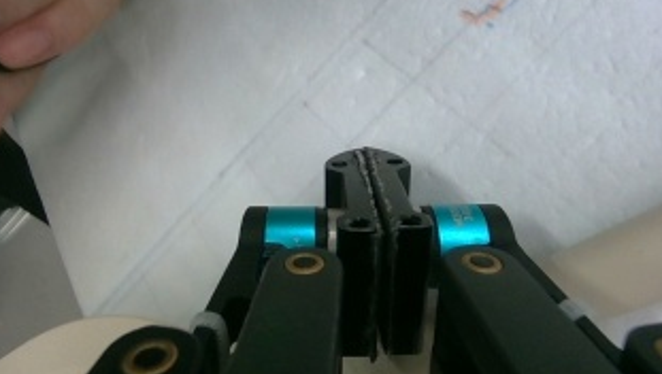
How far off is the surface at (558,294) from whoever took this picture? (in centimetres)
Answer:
about 7.0 centimetres
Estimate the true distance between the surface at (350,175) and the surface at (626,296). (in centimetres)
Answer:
about 5.4 centimetres
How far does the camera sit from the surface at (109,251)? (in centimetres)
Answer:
about 14.8 centimetres
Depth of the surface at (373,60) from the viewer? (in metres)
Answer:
about 0.123 metres
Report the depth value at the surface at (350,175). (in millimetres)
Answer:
about 91 millimetres
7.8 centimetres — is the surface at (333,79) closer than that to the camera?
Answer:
no
